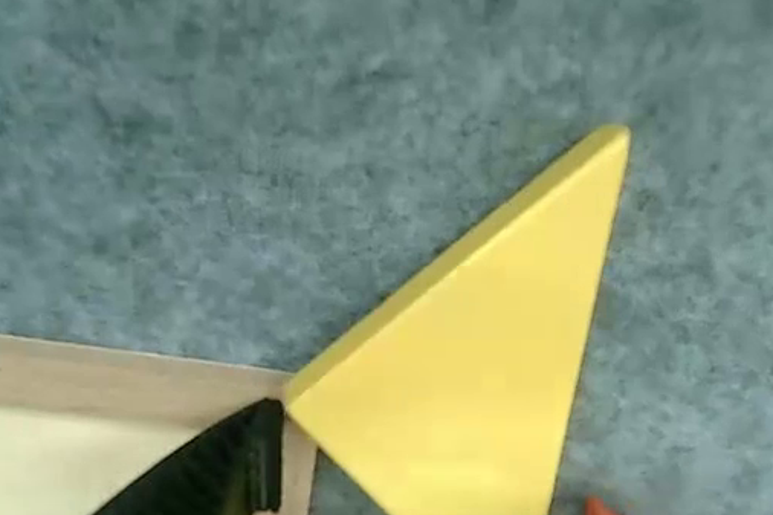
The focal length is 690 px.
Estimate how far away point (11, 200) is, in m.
0.118
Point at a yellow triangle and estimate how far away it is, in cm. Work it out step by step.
Position in the image: (440, 401)
Endpoints: (348, 332), (574, 382)
Span in pixels = √((574 - 348)² + (382 - 332)²) = 231 px
Actual span ≈ 4.0 cm
Depth = focal length · actual span / span in pixels = 690 · 4.0 / 231 = 11.9 cm
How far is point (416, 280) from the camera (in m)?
0.117
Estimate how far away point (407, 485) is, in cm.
11.6
